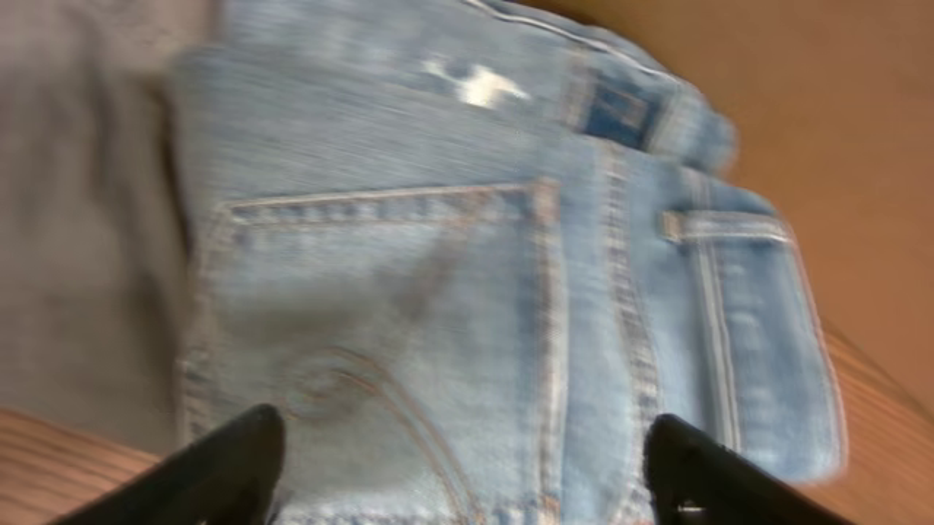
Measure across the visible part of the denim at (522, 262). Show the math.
Real size ≈ 22.6 cm
Edge pixels: (196, 262), (799, 262)
Apparent size = 799 - 196 = 603 px
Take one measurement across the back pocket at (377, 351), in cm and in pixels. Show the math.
Real size ≈ 12.9 cm
Edge pixels: (187, 353), (565, 350)
Apparent size = √((565 - 187)² + (353 - 350)²) = 378 px
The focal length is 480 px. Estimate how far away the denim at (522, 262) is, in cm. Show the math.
Distance = focal length · real size / apparent size = 480 · 22.6 / 603 = 18.0 cm
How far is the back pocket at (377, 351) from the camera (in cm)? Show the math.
Distance = focal length · real size / apparent size = 480 · 12.9 / 378 = 16.4 cm
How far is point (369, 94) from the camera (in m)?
0.17
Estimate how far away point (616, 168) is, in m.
0.20
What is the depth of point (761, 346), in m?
0.18
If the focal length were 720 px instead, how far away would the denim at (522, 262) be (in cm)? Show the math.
Distance = focal length · real size / apparent size = 720 · 22.6 / 603 = 27.0 cm
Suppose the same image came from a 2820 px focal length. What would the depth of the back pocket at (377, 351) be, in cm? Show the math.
Distance = focal length · real size / apparent size = 2820 · 12.9 / 378 = 96.2 cm
